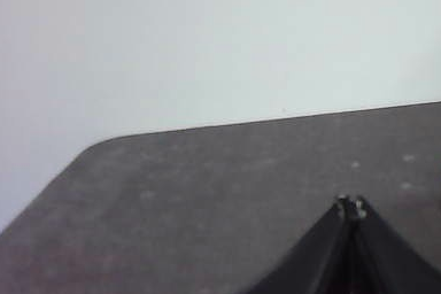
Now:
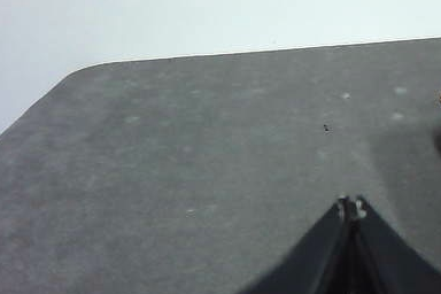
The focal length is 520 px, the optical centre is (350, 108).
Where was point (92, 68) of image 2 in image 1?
[108, 141]
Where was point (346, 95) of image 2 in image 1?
[355, 164]
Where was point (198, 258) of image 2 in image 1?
out of view
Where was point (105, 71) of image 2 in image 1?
[120, 144]
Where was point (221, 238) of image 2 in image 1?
out of view
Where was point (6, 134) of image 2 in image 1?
[25, 213]
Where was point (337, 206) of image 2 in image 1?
on the gripper
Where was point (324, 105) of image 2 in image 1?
[334, 175]
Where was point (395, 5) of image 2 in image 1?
[400, 71]
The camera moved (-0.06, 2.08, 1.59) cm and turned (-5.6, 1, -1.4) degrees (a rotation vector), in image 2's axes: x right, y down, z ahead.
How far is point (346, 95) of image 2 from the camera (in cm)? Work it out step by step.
Same point in image 1: (355, 164)
Lens distortion: small
Corrected for the turn = (355, 164) rotated by (5.6, -1, 1.4) degrees = (345, 113)
Disparity in y = 113 − 95 = 18 px
Pixels from centre = 113 − 108 = 5 px
Depth = (focal length × move down − pixels from centre × move ahead) / disparity = (520 × 2.08 − 5 × 1.59) / 18 = (1081.6 − 7.95) / 18 = 1073.65 / 18 = 59.6 cm
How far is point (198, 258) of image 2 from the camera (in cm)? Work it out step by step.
Same point in image 1: out of view, so can't triangulate
Depth ≈ 34.8 cm
